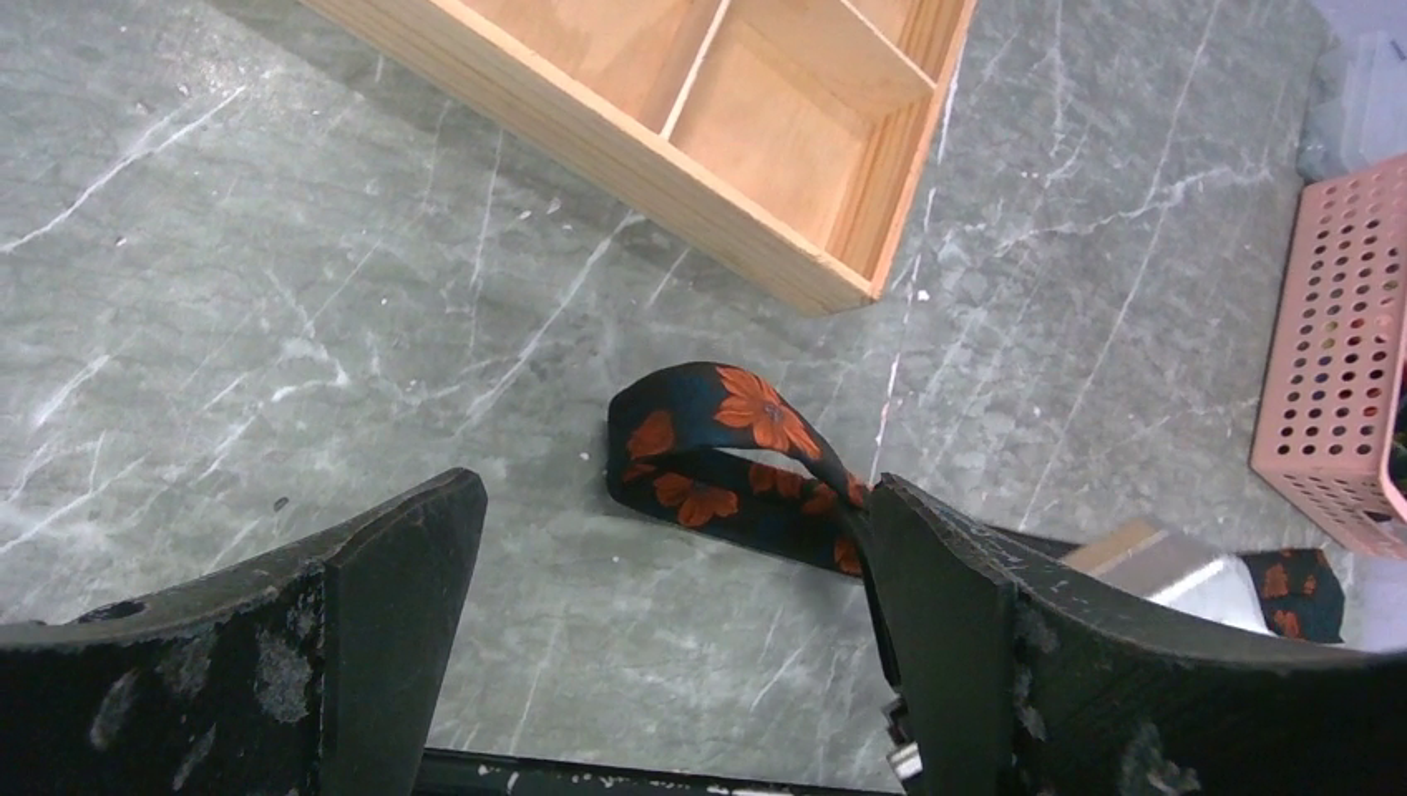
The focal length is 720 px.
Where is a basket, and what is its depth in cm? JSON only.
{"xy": [1321, 448], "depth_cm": 51.0}
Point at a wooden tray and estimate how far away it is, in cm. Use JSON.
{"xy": [740, 111], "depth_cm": 33.0}
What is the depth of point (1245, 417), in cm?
55.1
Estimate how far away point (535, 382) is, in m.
0.282
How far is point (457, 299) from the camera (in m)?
0.269
